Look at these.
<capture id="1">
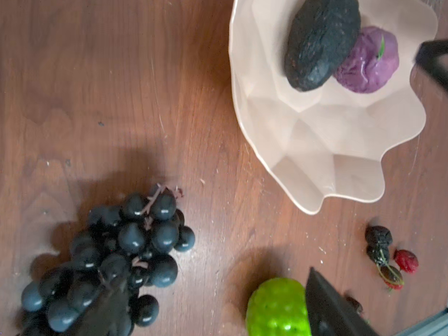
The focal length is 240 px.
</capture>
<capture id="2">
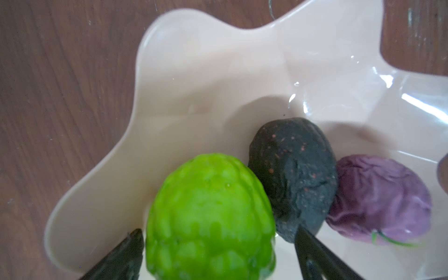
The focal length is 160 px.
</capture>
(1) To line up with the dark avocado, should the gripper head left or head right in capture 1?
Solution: right
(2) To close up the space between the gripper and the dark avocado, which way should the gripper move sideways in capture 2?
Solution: right
